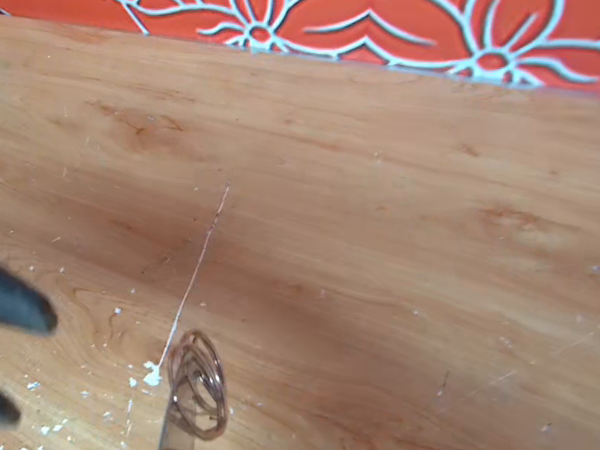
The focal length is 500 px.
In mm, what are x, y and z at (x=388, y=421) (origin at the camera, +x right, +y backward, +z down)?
(45, -317, 106)

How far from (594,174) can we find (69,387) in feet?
1.347

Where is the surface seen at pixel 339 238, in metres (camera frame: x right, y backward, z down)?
(0.023, -0.403, 0.010)

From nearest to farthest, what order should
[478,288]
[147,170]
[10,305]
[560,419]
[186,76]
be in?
[10,305] < [560,419] < [478,288] < [147,170] < [186,76]

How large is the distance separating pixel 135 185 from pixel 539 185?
0.318 metres

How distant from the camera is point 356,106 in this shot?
504mm

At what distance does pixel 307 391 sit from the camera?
0.324m

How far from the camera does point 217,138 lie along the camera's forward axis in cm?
47.4

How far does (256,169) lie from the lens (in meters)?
0.449

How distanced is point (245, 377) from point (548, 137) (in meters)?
0.313

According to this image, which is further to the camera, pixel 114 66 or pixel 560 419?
pixel 114 66

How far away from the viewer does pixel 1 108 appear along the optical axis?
50.7 cm

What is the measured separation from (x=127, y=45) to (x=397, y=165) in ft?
1.167

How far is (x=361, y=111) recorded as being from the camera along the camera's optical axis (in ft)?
1.638

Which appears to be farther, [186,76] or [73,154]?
[186,76]

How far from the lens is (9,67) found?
22.14 inches

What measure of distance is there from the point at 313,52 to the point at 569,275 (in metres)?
0.330

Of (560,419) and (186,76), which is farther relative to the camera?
(186,76)

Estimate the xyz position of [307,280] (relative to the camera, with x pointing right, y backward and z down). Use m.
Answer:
(0.000, -0.377, 0.037)

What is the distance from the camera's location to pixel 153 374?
0.322m

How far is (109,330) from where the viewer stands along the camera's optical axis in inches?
13.40

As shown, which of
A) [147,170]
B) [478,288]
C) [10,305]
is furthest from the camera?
[147,170]

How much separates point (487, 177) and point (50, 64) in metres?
0.484
